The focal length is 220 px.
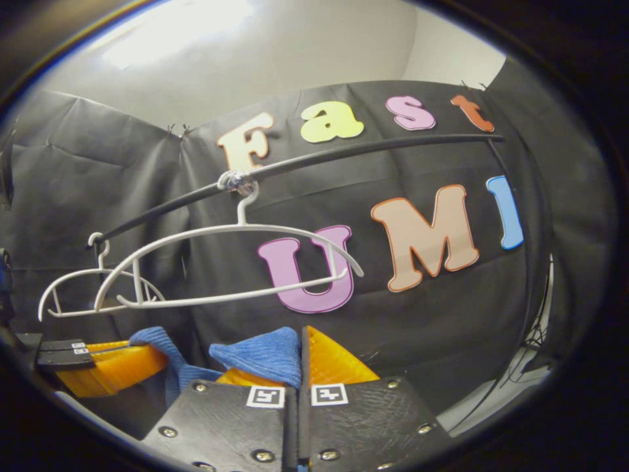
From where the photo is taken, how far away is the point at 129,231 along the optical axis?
48.0 centimetres

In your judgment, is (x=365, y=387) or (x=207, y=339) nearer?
(x=365, y=387)

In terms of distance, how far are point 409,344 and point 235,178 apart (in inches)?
28.57

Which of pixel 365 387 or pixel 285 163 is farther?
pixel 285 163

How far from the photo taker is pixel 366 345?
58.6 centimetres

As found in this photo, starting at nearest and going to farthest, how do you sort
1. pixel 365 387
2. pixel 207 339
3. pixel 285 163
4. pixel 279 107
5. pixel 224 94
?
pixel 365 387
pixel 285 163
pixel 207 339
pixel 279 107
pixel 224 94

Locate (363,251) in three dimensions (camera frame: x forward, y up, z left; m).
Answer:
(0.624, -0.052, -0.152)

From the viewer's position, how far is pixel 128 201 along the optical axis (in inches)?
17.75

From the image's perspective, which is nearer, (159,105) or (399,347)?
(399,347)

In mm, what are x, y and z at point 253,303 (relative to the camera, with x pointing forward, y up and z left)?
(654, -262, 205)

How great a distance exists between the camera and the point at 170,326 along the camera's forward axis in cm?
53.1

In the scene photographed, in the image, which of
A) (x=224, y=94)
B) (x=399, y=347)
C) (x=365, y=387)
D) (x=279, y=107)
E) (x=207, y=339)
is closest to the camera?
(x=365, y=387)

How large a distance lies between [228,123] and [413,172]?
837mm

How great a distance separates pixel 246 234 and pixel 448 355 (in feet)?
2.987

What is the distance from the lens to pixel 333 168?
67.5cm

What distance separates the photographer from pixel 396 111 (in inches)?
27.35

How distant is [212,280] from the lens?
69.0cm

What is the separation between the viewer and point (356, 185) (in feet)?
2.139

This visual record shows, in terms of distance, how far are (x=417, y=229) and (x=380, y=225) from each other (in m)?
0.123

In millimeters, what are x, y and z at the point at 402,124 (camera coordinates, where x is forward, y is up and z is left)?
(682, 512, -368)

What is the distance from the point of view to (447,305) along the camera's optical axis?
565 millimetres

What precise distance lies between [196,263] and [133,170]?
18.86 inches

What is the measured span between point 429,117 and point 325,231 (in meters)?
0.743
